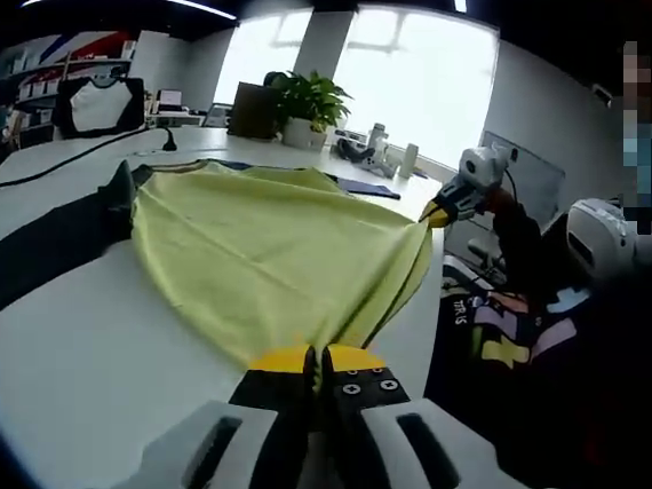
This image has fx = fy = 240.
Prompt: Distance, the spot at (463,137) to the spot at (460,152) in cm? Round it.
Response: Estimated: 16 cm.

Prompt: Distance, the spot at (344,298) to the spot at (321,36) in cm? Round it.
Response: Estimated: 334 cm.

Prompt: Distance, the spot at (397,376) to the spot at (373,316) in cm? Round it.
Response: Estimated: 5 cm.

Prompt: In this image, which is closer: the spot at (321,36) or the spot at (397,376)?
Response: The spot at (397,376) sits closer.

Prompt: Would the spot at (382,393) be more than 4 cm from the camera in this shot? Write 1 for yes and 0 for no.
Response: 1

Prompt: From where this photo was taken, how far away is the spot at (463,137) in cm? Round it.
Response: It's 191 cm away.

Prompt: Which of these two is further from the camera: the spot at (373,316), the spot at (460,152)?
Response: The spot at (460,152) is deeper.

